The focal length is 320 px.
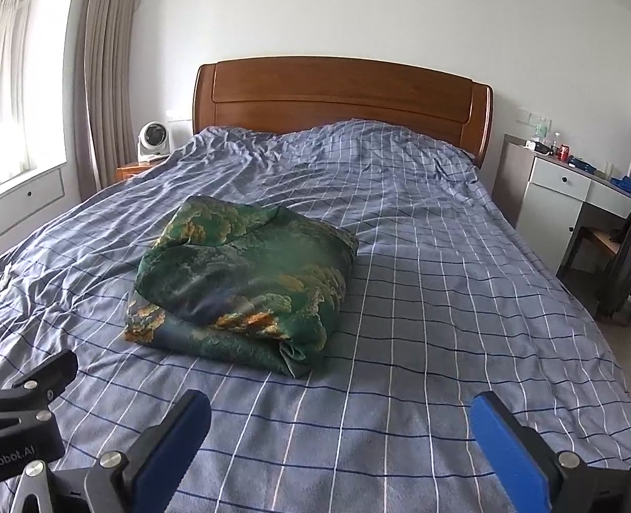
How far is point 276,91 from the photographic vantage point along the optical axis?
68.05 inches

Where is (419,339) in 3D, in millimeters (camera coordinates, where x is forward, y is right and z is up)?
(426, 149, -116)

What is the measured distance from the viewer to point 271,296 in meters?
0.352

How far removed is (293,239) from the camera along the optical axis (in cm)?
46.8

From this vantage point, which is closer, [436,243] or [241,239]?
[241,239]

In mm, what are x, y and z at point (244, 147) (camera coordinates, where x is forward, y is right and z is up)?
(1527, -364, 558)

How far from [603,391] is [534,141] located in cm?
170.5

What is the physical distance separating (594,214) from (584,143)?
0.526 meters

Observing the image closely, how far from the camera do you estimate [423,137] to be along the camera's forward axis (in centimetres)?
152.9

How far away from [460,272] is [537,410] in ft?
1.113

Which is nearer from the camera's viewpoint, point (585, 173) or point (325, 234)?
point (325, 234)

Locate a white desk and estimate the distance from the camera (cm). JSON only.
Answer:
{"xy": [562, 199], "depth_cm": 134.7}

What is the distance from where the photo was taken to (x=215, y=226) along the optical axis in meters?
0.447

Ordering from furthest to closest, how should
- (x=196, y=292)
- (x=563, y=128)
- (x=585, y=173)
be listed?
(x=563, y=128), (x=585, y=173), (x=196, y=292)

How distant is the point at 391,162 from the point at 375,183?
0.773 feet

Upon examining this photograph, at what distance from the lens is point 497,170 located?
70.67 inches

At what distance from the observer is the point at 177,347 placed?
14.60 inches

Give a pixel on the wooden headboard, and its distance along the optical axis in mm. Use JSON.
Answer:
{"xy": [340, 100], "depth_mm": 1695}

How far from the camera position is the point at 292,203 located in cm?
91.3
